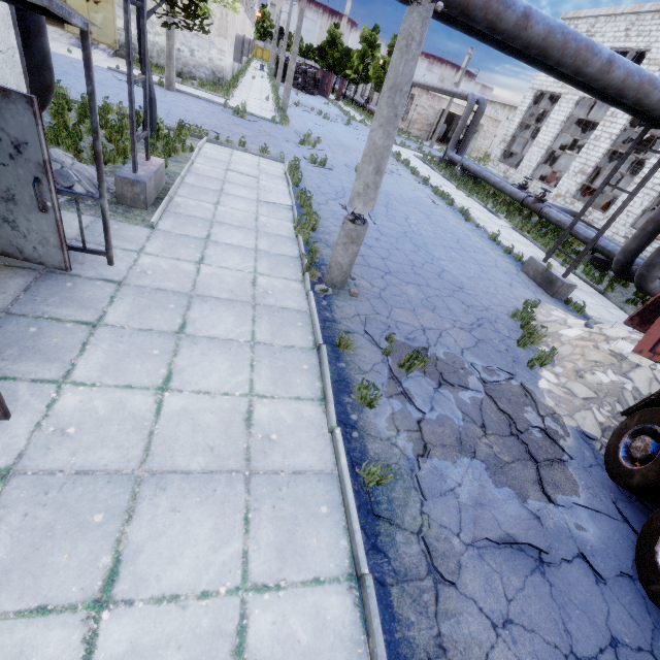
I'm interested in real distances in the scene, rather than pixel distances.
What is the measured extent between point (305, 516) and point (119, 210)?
22.3ft

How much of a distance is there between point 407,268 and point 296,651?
7945mm

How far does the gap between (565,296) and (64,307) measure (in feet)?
42.0

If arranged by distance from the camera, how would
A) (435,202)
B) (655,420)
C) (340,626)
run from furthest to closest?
(435,202) → (655,420) → (340,626)

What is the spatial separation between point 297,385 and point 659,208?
1354 cm

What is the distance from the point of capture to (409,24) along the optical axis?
482 centimetres

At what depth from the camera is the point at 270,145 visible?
49.5 ft

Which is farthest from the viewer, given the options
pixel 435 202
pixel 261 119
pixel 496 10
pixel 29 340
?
pixel 261 119

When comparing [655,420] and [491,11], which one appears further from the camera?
[491,11]

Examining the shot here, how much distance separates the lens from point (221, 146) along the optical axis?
493 inches

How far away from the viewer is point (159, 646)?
2.33 metres

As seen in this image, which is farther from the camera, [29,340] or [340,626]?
[29,340]

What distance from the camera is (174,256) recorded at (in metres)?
6.06

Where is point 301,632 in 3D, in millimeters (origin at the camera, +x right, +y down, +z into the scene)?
(-224, 2391, 2607)

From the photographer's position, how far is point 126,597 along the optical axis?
2463mm

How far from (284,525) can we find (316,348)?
2.65 meters

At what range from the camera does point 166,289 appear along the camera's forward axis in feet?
17.3

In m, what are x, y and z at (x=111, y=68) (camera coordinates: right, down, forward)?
(-11.48, -13.76, 17.38)

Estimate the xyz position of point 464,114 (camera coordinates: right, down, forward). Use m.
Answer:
(10.55, -16.86, 25.88)

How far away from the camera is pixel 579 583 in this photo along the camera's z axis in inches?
142

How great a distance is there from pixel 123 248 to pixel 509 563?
23.5ft

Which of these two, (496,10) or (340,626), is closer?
(340,626)

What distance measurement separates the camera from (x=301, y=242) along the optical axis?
7.79m
